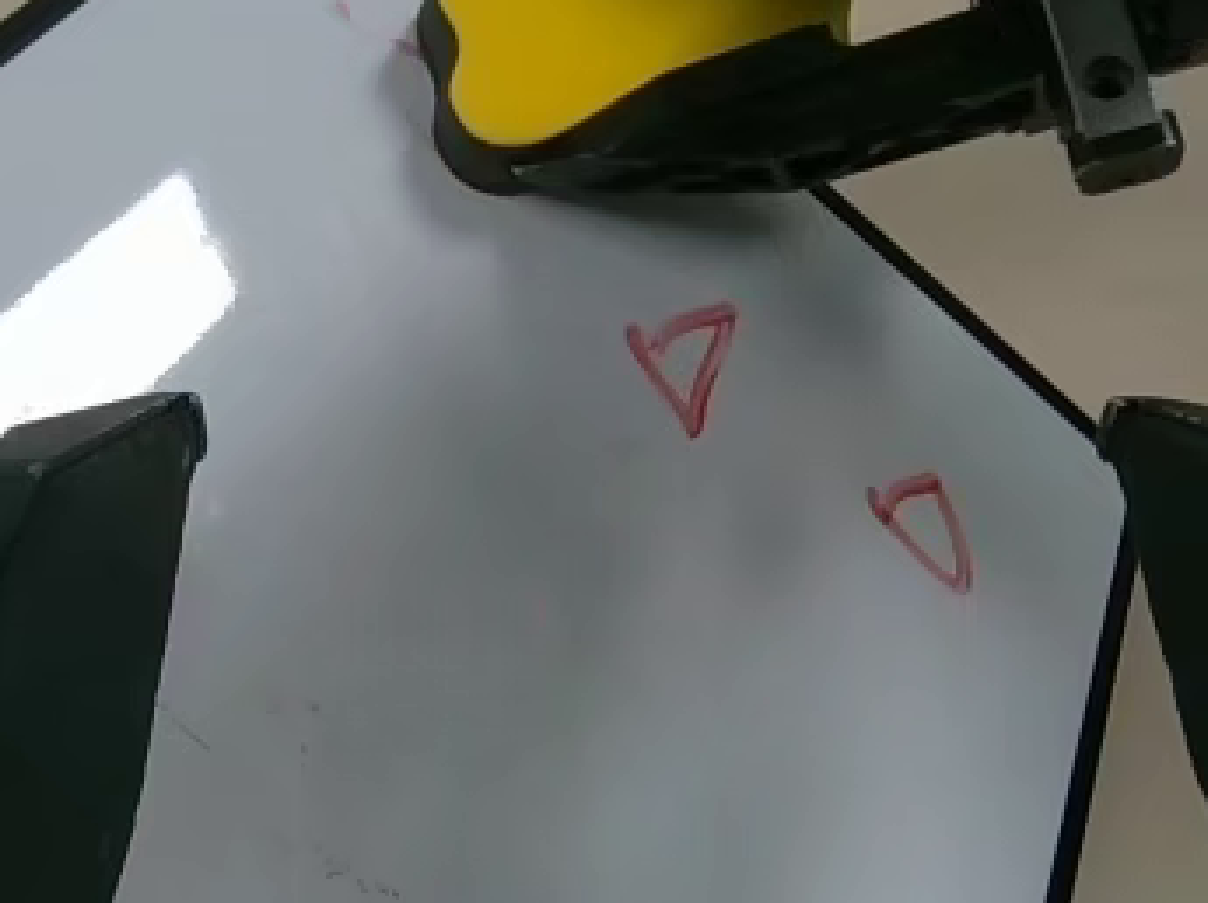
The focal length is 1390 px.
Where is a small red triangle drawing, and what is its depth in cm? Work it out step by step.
Location: (691, 407)
Edge pixels: (679, 316), (705, 421)
Size in the image = sqrt((705 - 679)**2 + (421 - 316)**2) = 108 px
Real size ~ 1.7 cm
Depth = focal length * real size / size in the image = 1390 * 1.7 / 108 = 21.9 cm
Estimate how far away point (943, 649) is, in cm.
20.8
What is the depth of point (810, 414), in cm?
21.4
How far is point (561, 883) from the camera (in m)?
0.163
